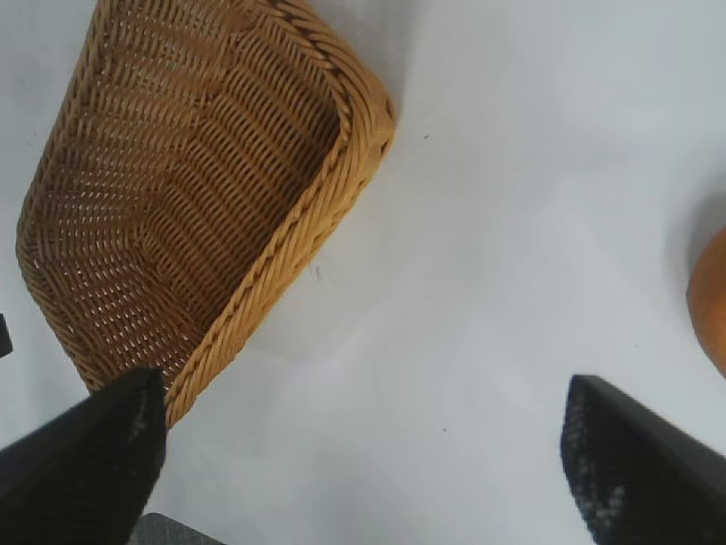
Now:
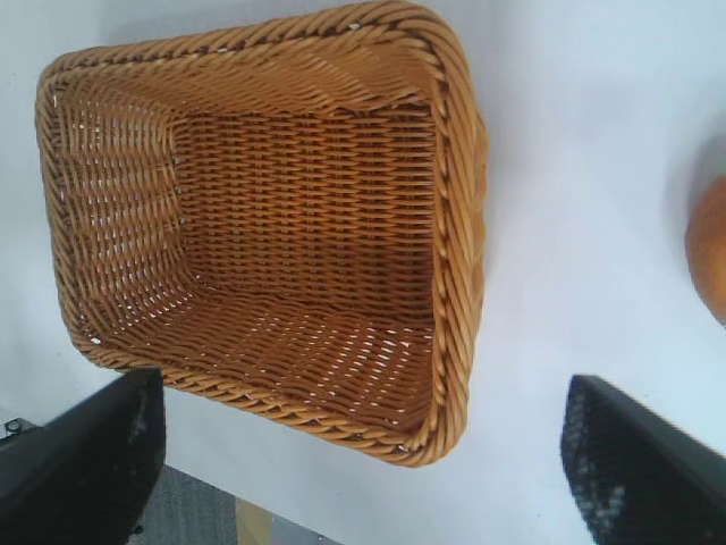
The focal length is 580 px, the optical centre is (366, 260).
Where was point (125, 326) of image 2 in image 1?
hidden
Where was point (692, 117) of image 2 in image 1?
[689, 174]
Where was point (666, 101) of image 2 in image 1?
[663, 159]
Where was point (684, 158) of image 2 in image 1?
[683, 214]
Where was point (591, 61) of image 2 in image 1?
[589, 120]
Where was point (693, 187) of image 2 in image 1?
[693, 243]
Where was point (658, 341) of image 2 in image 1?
[664, 396]
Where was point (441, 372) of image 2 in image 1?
moved
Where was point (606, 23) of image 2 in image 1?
[602, 84]
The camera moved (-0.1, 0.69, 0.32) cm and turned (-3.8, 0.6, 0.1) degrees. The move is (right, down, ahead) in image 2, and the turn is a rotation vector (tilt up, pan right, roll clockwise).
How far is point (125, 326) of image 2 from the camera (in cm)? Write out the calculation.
In image 1: hidden, so can't triangulate
Estimated depth: about 39.6 cm
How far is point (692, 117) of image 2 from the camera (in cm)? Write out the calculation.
In image 1: (689, 174)
Lens distortion: small
Without the rotation = (689, 174) rotated by (3.8, -0.6, -0.1) degrees = (685, 134)
Parallax in y = 134 - 117 = 17 px
Pixels from centre = 134 - 260 = -126 px
Depth = (focal length * move down - pixels from centre * move ahead) / parallax = (580 * 0.69 - (-126) * 0.32) / 17 = (400.2 - (-40.32)) / 17 = 440.52 / 17 = 25.9 cm
